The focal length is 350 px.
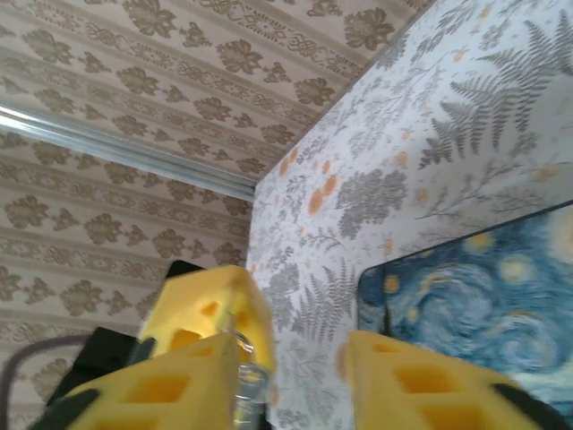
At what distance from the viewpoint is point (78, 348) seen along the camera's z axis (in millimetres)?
630

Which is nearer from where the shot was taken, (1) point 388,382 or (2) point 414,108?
(1) point 388,382

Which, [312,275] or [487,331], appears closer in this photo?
[487,331]

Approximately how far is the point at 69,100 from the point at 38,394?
52.8 centimetres

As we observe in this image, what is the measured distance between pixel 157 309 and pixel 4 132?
31.23 inches

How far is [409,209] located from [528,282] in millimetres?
194

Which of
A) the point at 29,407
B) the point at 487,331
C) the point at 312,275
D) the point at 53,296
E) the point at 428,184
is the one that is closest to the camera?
the point at 487,331

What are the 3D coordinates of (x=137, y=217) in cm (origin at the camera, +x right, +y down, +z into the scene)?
(-33.1, 0.5, 75.9)

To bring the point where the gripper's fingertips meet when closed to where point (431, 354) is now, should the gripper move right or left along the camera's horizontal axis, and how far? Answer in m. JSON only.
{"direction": "right", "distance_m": 0.029}

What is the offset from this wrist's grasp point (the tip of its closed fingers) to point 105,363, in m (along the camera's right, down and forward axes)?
(-0.086, 0.033, 0.067)

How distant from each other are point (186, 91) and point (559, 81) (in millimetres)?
543

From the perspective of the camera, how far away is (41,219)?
67.3 cm

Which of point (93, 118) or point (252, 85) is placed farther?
point (93, 118)

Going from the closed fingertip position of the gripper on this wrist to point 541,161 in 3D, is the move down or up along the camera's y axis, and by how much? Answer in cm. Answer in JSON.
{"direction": "up", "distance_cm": 7.3}

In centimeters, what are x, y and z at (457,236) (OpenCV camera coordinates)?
(14.0, 1.8, 29.1)

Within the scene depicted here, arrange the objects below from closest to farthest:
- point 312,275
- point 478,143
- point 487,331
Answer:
point 487,331
point 478,143
point 312,275

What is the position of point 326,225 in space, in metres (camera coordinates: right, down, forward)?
(0.052, 0.015, 0.487)

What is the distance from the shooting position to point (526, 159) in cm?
25.3

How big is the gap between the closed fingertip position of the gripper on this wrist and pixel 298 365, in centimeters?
39.8

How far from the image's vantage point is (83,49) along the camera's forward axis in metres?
0.551

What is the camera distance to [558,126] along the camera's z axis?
0.786 feet

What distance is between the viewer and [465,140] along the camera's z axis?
30.9cm

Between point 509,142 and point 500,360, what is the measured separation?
7.05 inches

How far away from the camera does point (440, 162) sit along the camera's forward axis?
1.077ft

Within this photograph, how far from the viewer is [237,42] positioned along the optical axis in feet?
1.700

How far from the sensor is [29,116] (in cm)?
69.3

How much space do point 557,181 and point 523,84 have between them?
8.9 centimetres
